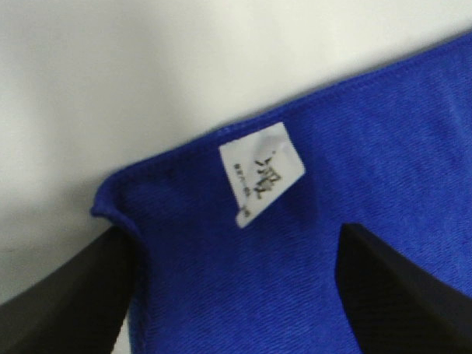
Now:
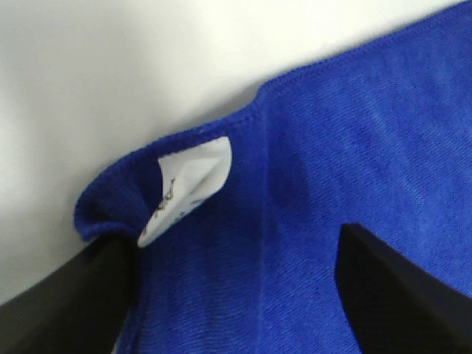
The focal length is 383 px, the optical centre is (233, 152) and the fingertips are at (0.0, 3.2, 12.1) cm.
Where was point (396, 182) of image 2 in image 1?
[468, 174]
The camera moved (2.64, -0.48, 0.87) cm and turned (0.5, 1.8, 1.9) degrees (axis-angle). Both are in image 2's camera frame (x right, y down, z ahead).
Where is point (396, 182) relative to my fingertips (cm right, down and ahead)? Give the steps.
In image 1: (468, 174)
Lens distortion: small
With the camera's turn undone = (468, 174) rotated by (-0.5, -1.8, -1.9) degrees = (452, 169)
Shift in x = 452 − 396 = 56 px
Pixels from centre = 452 − 233 = 219 px
Depth = (focal length × move right − pixels from centre × move ahead) / shift = (383 × 2.64 − 219 × 0.87) / 56 = (1011.12 − 190.53) / 56 = 820.59 / 56 = 14.7 cm
Right of the camera = (x − centre x) × depth / focal length = (396 − 233) × 14.7 / 383 = 6.3 cm
Down from the camera = (y − centre y) × depth / focal length = (182 − 152) × 14.7 / 383 = 1.2 cm
Offset = (right, down, depth) − fingertips = (6.3, 1.2, 14.7) − (0.0, 3.2, 12.1) = (6.3, -2.0, 2.6) cm
Between the fingers? no
